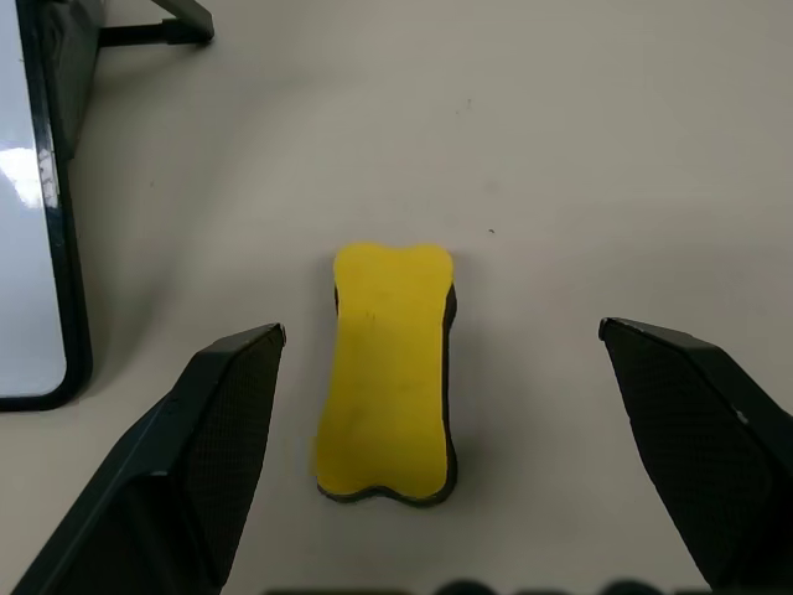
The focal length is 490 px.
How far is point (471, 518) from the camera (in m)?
0.125
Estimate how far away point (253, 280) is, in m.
0.158
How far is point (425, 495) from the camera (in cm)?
11.7
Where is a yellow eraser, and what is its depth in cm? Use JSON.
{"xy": [384, 439], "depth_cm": 12.2}
